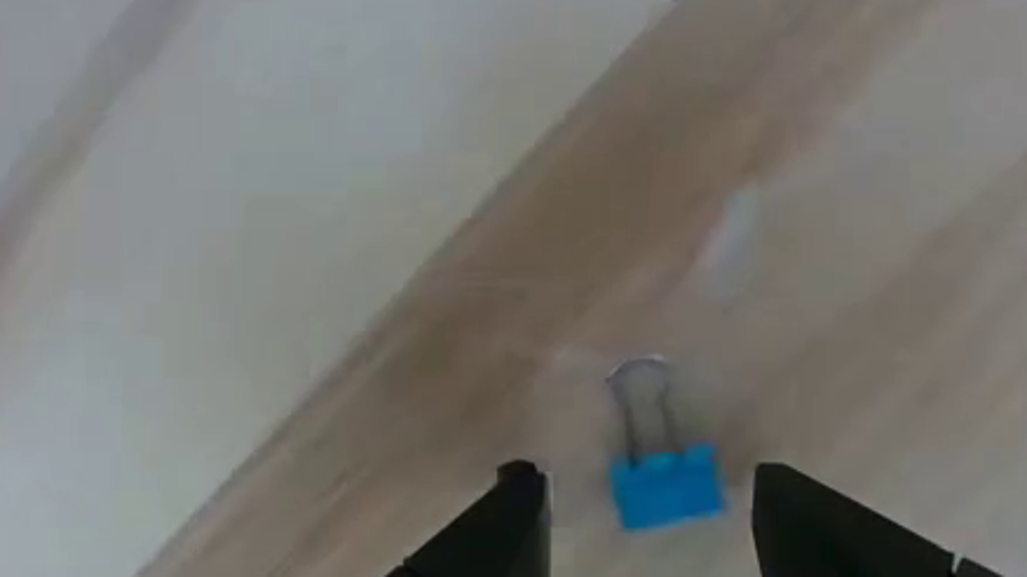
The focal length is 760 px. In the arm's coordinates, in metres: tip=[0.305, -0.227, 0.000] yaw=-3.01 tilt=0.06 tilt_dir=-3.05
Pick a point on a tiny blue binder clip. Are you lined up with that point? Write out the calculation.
Tiny blue binder clip: at (664, 491)
Where the gripper would land: (646, 481)
Error right in the picture: about 0.003 m
Error up in the picture: about -0.001 m
Picture right, in the arm's axes = (cos(yaw), sin(yaw)) = (cos(-3.01), sin(-3.01)) = (-0.991, -0.131)
Picture up, in the arm's axes = (-sin(yaw), cos(yaw)) = (0.131, -0.991)
Move = error right * picture right + error up * picture up = 0.003 * (-0.991, -0.131) + (-0.001) * (0.131, -0.991) = (-0.003, 0.001) m
New position = tip + move = (0.305, -0.227) + (-0.003, 0.001) = (0.302, -0.226) m
Length of the move = sqrt((-0.003)^2 + 0.001^2) = 0.003 m
Lined up (within 0.02 m)? 0.003 < 0.02, so yes
